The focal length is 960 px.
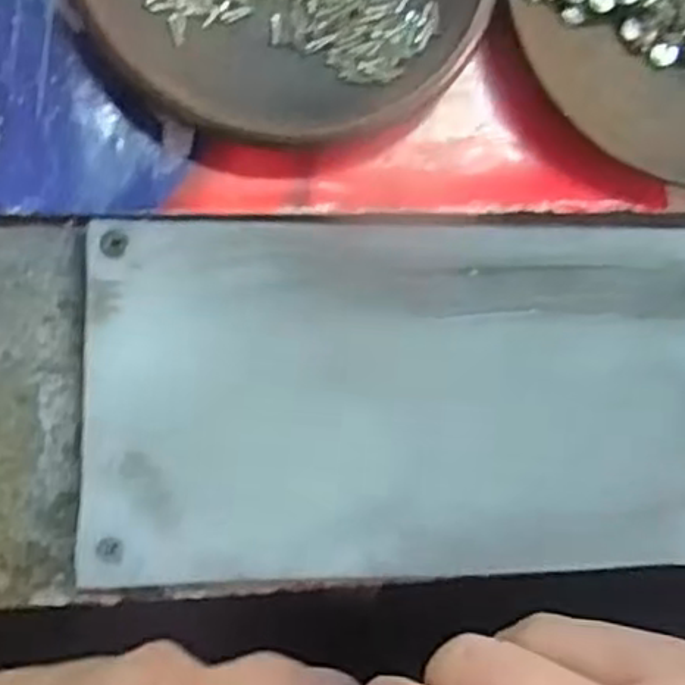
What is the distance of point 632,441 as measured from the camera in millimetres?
267

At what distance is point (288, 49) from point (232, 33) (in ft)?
0.051

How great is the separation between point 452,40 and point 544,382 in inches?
3.79

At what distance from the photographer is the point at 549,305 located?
267 millimetres

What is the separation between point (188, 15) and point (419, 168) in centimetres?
7.4

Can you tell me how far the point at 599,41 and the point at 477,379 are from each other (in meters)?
0.103

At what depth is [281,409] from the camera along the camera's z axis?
247mm

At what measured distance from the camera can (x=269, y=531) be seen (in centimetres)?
24.8

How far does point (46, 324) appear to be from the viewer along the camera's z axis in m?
0.250

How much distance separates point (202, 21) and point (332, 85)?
39 millimetres

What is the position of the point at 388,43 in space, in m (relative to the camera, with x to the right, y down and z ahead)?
(0.012, -0.081, 0.257)

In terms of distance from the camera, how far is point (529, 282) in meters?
0.265

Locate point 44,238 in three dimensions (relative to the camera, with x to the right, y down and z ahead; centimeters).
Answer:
(-7.9, -2.8, 25.0)

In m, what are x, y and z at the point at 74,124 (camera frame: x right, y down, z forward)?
(-0.072, -0.058, 0.250)

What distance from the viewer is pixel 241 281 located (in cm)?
24.7

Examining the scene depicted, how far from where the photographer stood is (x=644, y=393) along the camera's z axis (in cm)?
27.0

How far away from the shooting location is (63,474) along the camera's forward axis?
0.249 m

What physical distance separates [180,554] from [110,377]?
0.161 ft
